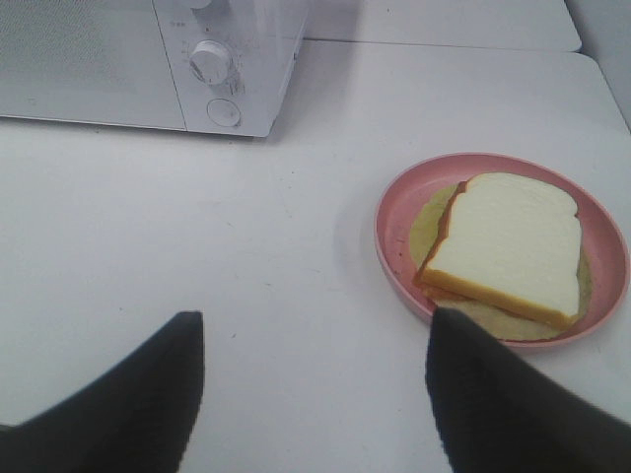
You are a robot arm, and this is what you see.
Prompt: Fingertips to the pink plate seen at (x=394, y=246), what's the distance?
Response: Approx. 340 millimeters.

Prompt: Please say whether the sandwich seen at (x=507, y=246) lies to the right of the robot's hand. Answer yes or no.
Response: Yes.

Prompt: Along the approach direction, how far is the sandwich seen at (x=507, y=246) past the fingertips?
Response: Approx. 252 millimeters.

